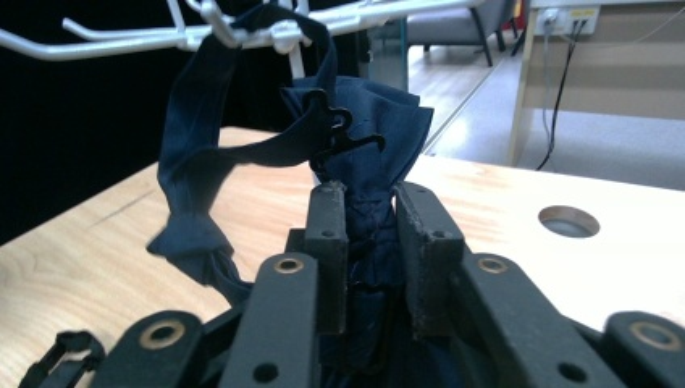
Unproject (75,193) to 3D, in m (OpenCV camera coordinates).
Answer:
(-0.762, -0.004, 0.998)

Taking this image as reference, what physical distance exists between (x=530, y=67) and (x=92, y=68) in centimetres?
139.3

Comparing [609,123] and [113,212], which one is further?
[609,123]

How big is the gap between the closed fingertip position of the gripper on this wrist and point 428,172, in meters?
0.321

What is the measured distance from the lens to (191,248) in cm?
11.2

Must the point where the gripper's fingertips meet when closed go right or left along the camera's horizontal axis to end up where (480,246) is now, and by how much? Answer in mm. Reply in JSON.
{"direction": "right", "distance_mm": 113}

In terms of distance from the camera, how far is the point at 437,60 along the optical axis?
3150 millimetres

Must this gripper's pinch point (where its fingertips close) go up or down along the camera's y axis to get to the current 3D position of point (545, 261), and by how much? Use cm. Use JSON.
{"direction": "down", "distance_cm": 4.6}

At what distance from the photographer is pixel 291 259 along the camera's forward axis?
73mm

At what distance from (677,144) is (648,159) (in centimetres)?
19.8

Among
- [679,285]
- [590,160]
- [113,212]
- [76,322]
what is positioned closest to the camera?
[679,285]

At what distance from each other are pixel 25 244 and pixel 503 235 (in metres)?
0.516

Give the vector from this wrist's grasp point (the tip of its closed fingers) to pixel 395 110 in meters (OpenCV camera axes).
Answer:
(0.011, -0.039, 0.018)

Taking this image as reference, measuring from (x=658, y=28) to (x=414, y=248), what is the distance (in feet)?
4.382

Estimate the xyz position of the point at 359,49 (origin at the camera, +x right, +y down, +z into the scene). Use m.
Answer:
(0.074, -0.574, 1.383)

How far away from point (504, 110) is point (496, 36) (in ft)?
4.697

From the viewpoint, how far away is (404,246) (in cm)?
9.3

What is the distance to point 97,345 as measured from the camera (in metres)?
0.257

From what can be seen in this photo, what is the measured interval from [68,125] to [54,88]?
99 millimetres

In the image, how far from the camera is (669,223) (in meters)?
0.302

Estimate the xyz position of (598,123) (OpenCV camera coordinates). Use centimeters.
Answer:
(131.8, -36.3, 177.8)

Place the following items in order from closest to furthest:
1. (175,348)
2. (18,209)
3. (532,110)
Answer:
(175,348) → (18,209) → (532,110)

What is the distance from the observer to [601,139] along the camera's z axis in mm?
1636

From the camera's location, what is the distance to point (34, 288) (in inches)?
13.21

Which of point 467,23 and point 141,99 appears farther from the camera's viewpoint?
point 467,23

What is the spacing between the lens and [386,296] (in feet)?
0.308

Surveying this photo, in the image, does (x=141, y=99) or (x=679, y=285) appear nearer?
(x=679, y=285)
